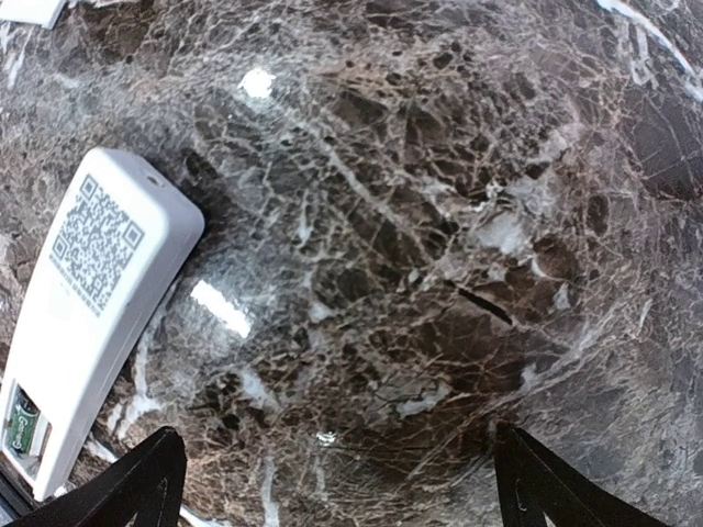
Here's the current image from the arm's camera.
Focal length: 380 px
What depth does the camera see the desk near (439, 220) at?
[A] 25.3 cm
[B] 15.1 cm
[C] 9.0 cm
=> C
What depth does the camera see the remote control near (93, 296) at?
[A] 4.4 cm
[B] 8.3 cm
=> B
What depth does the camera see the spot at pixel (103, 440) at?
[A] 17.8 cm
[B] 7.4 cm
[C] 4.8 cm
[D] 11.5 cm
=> D
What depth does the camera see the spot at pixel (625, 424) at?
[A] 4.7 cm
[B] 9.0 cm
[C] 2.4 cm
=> B
